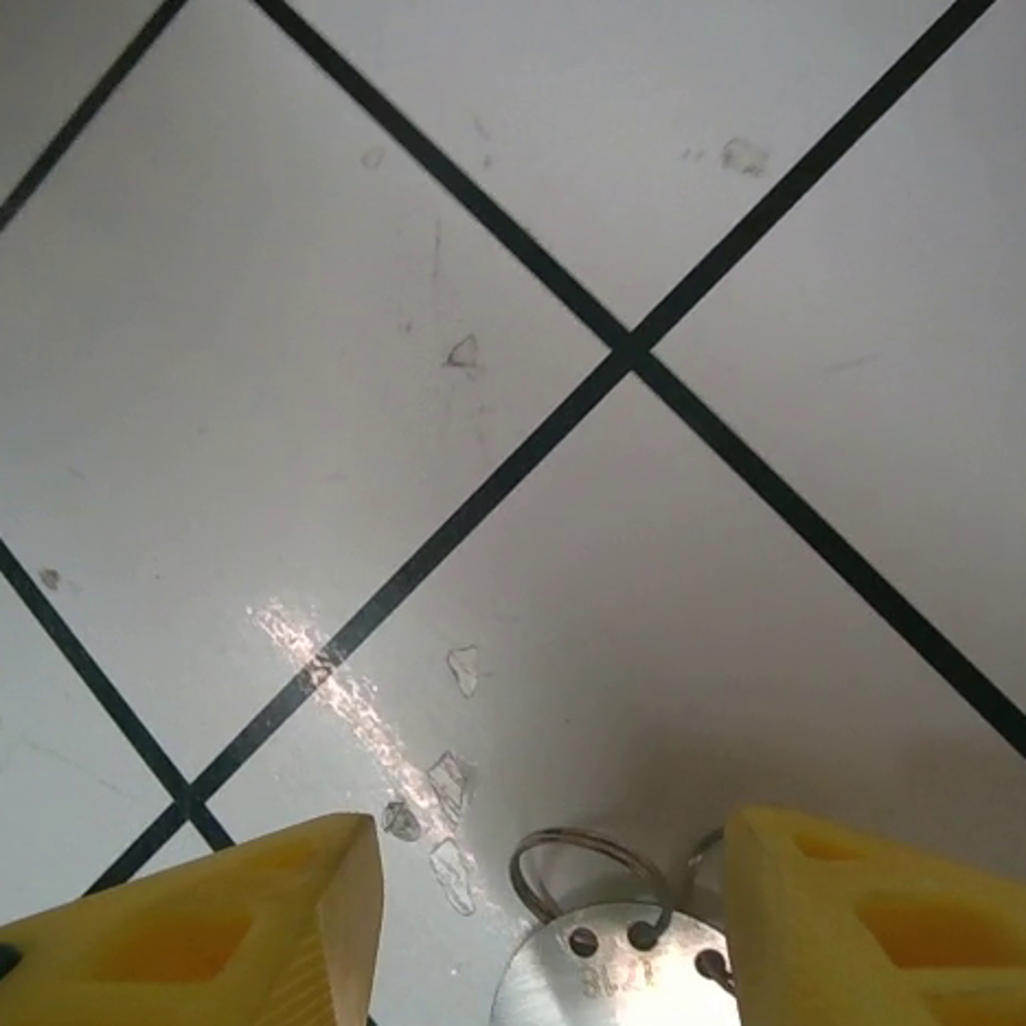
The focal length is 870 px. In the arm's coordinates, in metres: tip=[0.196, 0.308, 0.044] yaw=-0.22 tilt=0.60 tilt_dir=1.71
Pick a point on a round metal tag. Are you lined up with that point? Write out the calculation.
Round metal tag: pixel (601, 992)
Going straight down, the gripper lands at: (599, 795)
Gap right in the picture ≈ 0.000 m
Gap up in the picture ≈ -0.028 m
Picture right, in the arm's axes = (cos(yaw), sin(yaw)) = (cos(-0.22), sin(-0.22)) = (0.976, -0.218)
Picture up, in the arm's axes = (-sin(yaw), cos(yaw)) = (0.218, 0.976)
Move = gap right * picture right + gap up * picture up = 0.000 * (0.976, -0.218) + (-0.028) * (0.218, 0.976) = (-0.006, -0.027) m
Goal = tip + move = (0.196, 0.308) + (-0.006, -0.027) = (0.190, 0.281) m
Length of the move = sqrt((-0.006)^2 + (-0.027)^2) = 0.028 m
Lined up (within 0.02 m)? 0.028 >= 0.02, so no
